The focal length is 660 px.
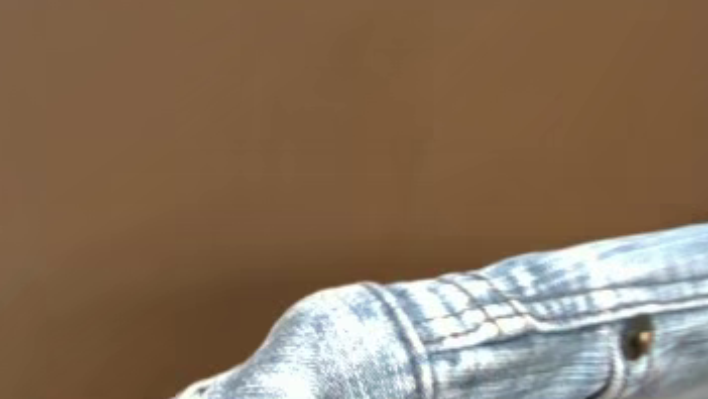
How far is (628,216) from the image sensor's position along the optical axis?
0.821 metres

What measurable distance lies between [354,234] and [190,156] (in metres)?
0.195

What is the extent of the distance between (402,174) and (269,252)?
13.5 cm

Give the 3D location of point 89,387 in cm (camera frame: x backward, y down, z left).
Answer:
(-60.0, 18.1, 25.3)

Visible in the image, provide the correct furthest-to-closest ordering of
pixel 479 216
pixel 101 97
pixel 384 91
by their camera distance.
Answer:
pixel 479 216, pixel 384 91, pixel 101 97

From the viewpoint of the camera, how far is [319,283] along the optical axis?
634 millimetres

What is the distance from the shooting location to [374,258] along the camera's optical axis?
0.647 metres

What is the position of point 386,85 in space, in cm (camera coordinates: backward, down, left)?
(-49.8, -8.4, -2.3)

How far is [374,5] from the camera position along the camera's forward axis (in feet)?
1.454

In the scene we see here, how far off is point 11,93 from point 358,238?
0.328 metres

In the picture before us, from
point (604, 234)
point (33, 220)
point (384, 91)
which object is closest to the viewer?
point (33, 220)

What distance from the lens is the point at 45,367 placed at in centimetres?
55.6

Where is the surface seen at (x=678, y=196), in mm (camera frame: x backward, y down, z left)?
(-842, -2, -402)

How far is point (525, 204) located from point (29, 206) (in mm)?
479

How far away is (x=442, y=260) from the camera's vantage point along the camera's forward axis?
0.704 m

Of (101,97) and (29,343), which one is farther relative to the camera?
(29,343)

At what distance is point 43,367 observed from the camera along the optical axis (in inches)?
21.83

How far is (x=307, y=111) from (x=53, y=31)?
182mm

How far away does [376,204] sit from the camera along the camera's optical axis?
591 mm

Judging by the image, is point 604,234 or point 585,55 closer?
point 585,55

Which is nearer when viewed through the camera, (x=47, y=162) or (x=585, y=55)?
(x=47, y=162)

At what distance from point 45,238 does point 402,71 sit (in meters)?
0.288

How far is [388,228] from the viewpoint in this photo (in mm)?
623
